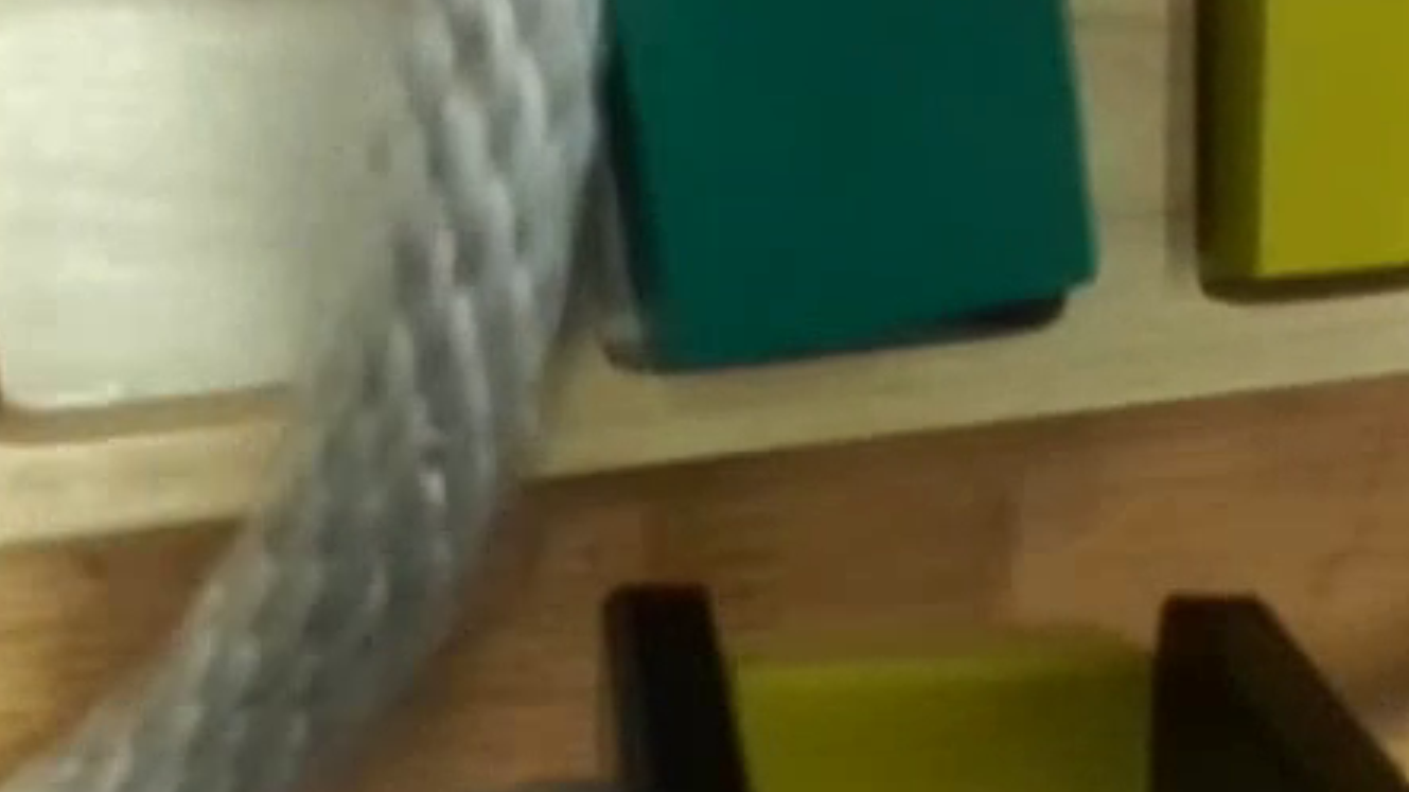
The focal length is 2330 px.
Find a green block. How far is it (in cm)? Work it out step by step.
Position in the image: (847, 87)
Endpoints: (616, 148), (1076, 83)
Span in pixels = sqrt((1076 - 616)**2 + (148 - 83)**2) = 465 px
Real span ~ 3.5 cm
Depth = focal length * real span / span in pixels = 2330 * 3.5 / 465 = 17.5 cm
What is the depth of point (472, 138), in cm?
16.7
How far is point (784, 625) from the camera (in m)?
0.21
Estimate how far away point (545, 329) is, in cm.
17.4
